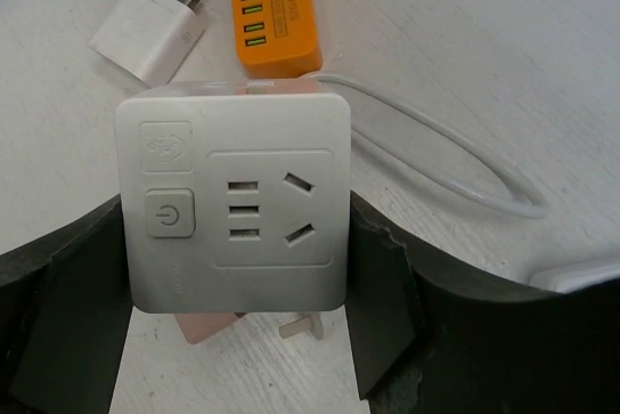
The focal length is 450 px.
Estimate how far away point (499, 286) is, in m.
0.070
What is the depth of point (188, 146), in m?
0.110
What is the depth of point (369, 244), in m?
0.103
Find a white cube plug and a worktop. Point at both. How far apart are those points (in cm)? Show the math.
White cube plug: pixel (238, 199), depth ≈ 11.2 cm
Worktop: pixel (10, 39), depth ≈ 35.0 cm
Offset in the image plane ≈ 21.6 cm
Depth offset = 35.0 − 11.2 = 23.8 cm
Straight-line distance = √(offset in the image plane² + depth offset²) = √(21.6² + 23.8²) = 32.1 cm
